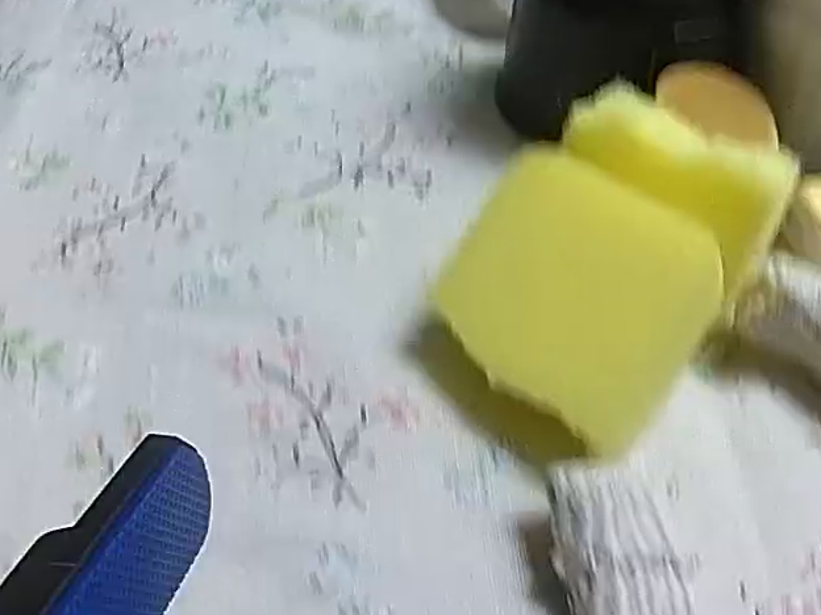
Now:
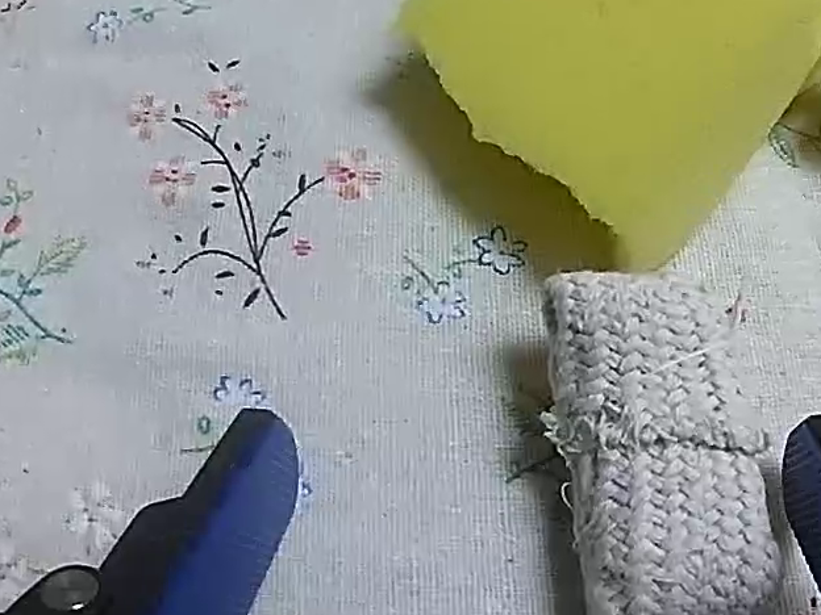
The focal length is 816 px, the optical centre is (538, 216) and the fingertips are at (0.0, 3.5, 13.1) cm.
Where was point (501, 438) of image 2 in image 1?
[522, 577]
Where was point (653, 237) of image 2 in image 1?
[614, 440]
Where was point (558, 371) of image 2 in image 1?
[559, 528]
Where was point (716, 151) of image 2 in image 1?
[653, 383]
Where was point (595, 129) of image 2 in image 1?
[574, 376]
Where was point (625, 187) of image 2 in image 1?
[595, 411]
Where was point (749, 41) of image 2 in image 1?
[671, 311]
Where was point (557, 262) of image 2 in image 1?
[549, 455]
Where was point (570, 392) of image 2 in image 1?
[568, 541]
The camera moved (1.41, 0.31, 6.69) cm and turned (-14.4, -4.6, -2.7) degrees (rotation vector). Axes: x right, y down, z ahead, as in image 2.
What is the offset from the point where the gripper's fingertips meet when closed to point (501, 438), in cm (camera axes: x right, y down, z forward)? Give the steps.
Match in image 1: (522, 577)
Lens distortion: too large to triangulate
Estimated depth ≈ 12.4 cm
Right of the camera = (x - centre x) · depth / focal length = (501 - 538) · 12.4 / 816 = -0.6 cm
Down from the camera = (y - centre y) · depth / focal length = (438 - 216) · 12.4 / 816 = 3.4 cm
Offset = (right, down, depth) - fingertips = (-0.6, 3.4, 12.4) - (0.0, 3.5, 13.1) = (-0.6, -0.1, -0.7) cm
If I closed now, would that point be between the fingertips? yes
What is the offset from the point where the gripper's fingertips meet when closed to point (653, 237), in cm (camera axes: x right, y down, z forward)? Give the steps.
Match in image 1: (614, 440)
Lens distortion: too large to triangulate
Estimated depth ≈ 12.8 cm
Right of the camera = (x - centre x) · depth / focal length = (653 - 538) · 12.8 / 816 = 1.8 cm
Down from the camera = (y - centre y) · depth / focal length = (237 - 216) · 12.8 / 816 = 0.3 cm
Offset = (right, down, depth) - fingertips = (1.8, 0.3, 12.8) - (0.0, 3.5, 13.1) = (1.8, -3.2, -0.3) cm
If I closed now, would that point be between the fingertips? no
